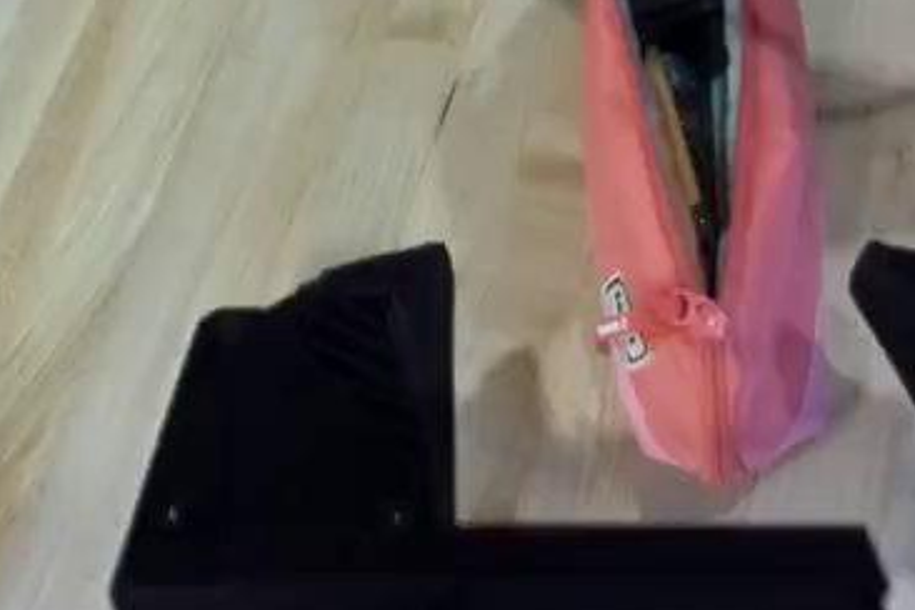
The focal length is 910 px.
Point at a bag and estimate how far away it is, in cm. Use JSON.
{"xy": [753, 173], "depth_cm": 33.1}
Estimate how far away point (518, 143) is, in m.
0.45
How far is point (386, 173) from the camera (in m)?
0.46
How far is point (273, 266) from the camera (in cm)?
45.3
